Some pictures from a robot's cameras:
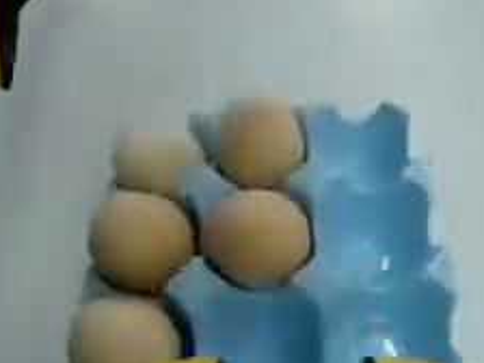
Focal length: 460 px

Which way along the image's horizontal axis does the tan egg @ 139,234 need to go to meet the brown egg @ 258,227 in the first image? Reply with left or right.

right

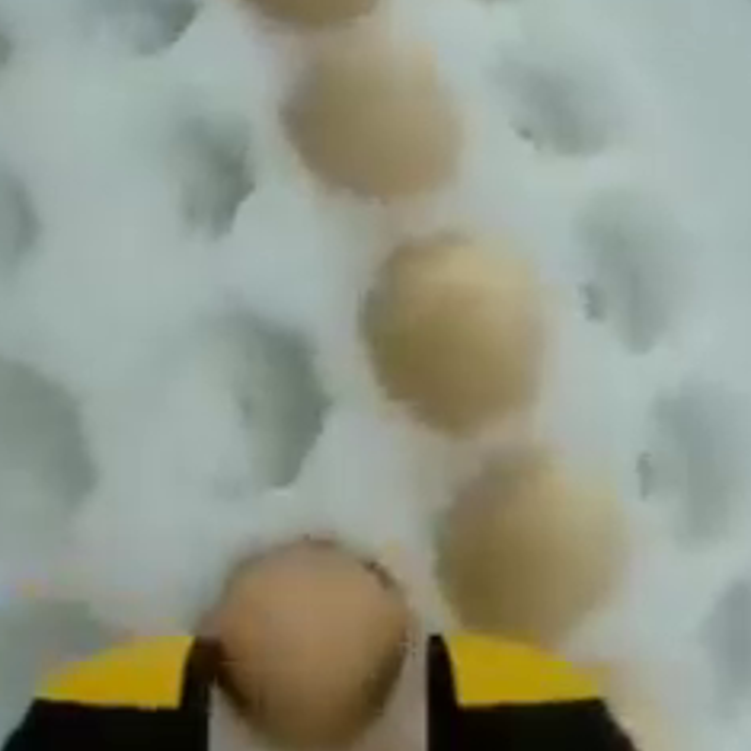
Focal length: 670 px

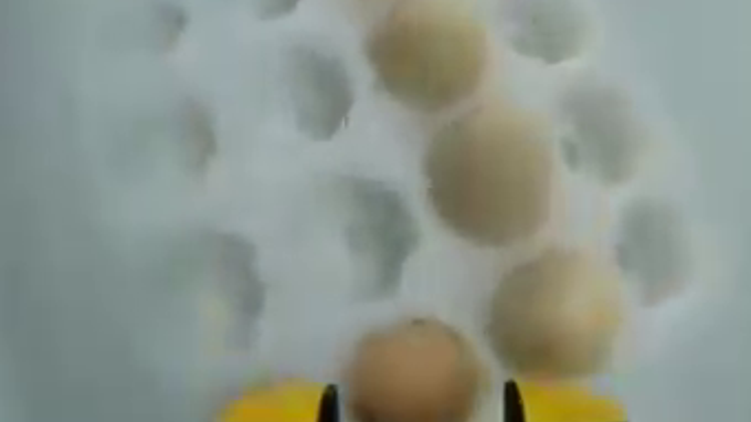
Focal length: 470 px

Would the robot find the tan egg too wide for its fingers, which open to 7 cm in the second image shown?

no

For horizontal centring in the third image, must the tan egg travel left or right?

left

